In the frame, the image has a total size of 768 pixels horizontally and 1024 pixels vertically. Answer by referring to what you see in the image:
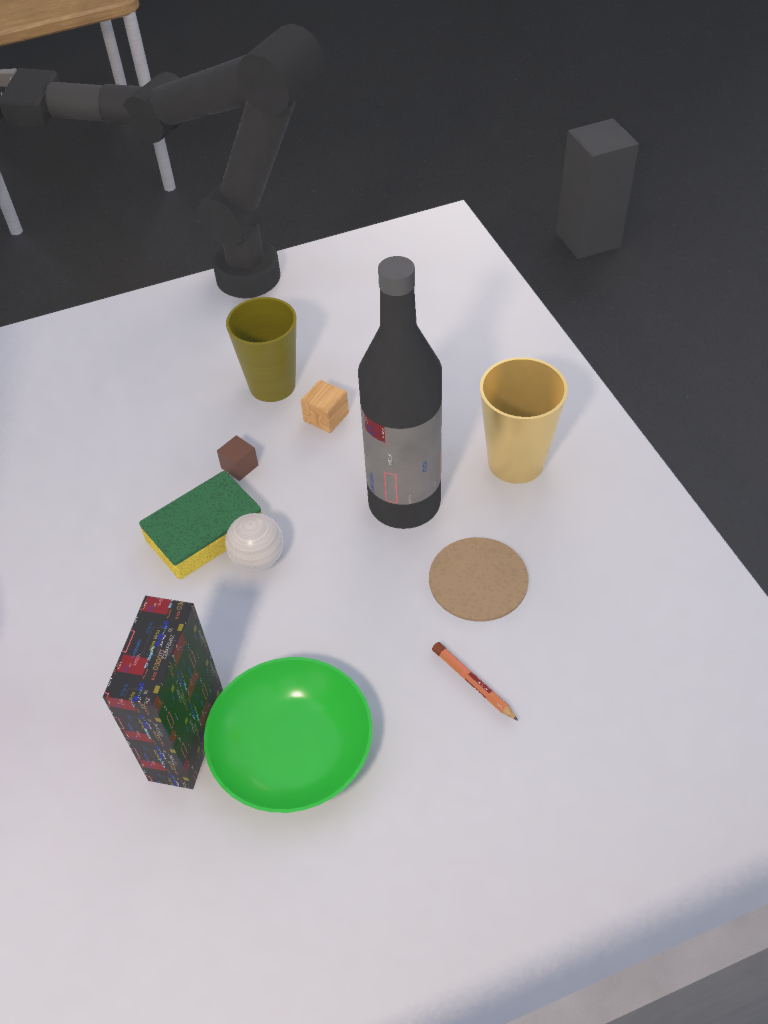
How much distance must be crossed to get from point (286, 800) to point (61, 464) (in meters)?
0.476

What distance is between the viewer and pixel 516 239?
2306mm

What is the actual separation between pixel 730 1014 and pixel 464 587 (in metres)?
0.418

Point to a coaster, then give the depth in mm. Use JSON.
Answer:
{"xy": [478, 579], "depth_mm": 984}

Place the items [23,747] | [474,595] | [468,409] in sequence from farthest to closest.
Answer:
1. [468,409]
2. [474,595]
3. [23,747]

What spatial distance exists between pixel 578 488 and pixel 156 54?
7.878 feet

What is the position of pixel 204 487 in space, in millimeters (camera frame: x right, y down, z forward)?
(-184, -25, 1034)

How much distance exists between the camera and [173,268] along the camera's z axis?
228.8 cm

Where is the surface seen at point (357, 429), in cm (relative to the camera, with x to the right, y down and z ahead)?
(-2.9, -9.2, 111.8)

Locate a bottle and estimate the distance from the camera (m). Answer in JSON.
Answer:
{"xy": [401, 407], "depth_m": 0.891}

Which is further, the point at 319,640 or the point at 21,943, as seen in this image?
the point at 319,640

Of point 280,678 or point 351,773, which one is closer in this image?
point 351,773

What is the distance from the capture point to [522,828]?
0.834 m

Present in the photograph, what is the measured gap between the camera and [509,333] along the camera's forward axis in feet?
3.954

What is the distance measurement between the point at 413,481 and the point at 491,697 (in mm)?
219

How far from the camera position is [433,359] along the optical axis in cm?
89.0

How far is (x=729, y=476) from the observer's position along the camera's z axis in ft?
6.078

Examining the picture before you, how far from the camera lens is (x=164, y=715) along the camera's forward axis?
0.769 m

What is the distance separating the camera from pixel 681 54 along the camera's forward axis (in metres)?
2.781
